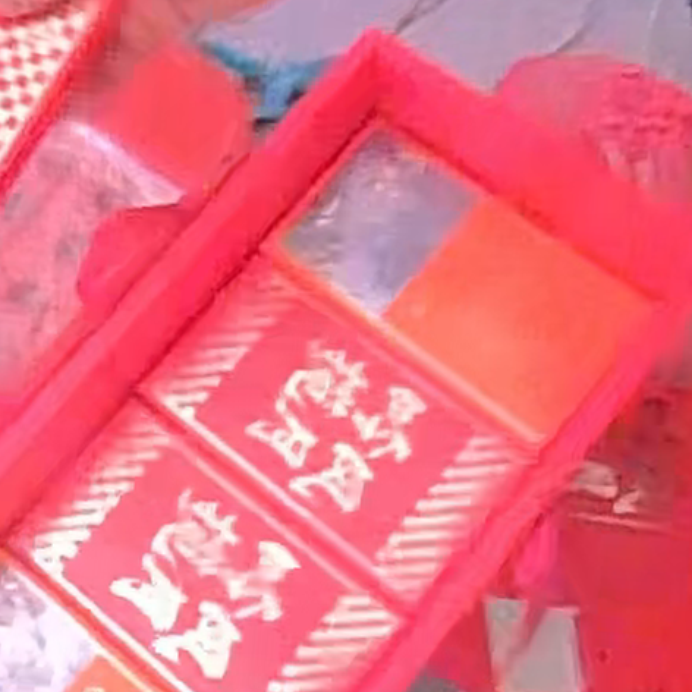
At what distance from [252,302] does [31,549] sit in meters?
0.16

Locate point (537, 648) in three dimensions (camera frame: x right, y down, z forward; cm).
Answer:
(10.3, 16.7, 65.0)

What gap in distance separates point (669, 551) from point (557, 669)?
0.10m

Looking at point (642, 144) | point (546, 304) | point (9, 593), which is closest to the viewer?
point (9, 593)

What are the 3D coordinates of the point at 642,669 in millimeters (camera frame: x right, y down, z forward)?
(160, 177, 655)

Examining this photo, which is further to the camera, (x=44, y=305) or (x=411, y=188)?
(x=44, y=305)

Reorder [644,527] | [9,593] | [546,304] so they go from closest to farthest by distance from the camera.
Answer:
1. [9,593]
2. [546,304]
3. [644,527]

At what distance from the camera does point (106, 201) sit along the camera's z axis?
0.74 m

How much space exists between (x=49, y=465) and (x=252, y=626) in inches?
4.78

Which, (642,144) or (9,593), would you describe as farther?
(642,144)

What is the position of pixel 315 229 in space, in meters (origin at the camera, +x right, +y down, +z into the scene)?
(-0.016, -0.058, 0.579)

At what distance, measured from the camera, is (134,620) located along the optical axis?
1.672 ft

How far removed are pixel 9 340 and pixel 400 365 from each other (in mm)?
285

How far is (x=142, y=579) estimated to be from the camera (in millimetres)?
517

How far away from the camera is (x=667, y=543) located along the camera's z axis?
68.2 cm

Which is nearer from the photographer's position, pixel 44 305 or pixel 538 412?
pixel 538 412

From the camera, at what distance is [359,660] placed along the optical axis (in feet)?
1.65

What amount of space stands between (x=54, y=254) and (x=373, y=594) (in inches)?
13.33

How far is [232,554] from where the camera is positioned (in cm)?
52.1

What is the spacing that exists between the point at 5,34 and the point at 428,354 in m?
0.25

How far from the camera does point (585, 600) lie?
665mm

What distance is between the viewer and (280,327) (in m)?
0.56

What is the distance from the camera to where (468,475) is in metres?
0.54
